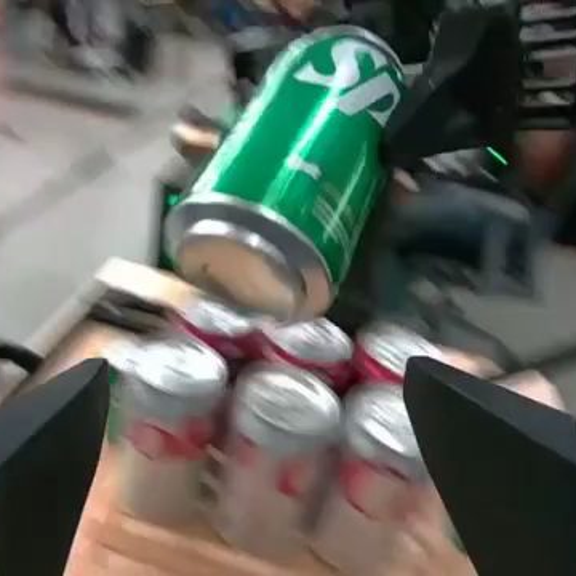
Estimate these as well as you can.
How far into the scene is the white canned beverage seen at column 176, row 376, counting from the camera? Measure in metres. Roughly is fine. Return JSON. -> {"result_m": 0.31}
Could you tell me whether the white canned beverage seen at column 176, row 376 would fit into a gap 0.1 m wide? Return JSON. -> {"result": true}
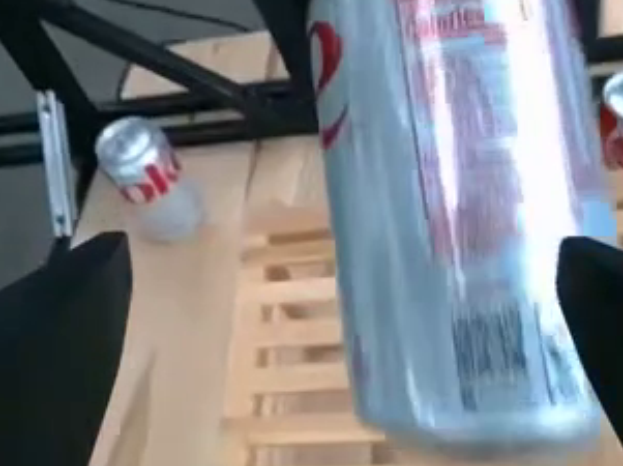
How far into the scene is the white canned beverage seen at column 135, row 154, counting from the camera? Measure in metres. Roughly is fine. Return JSON. -> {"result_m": 0.59}
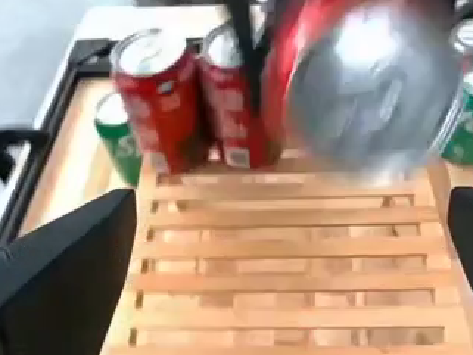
How far into the scene is the red can seen at column 153, row 67, counting from the camera? Measure in metres. Roughly is fine. Return JSON. -> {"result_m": 0.34}
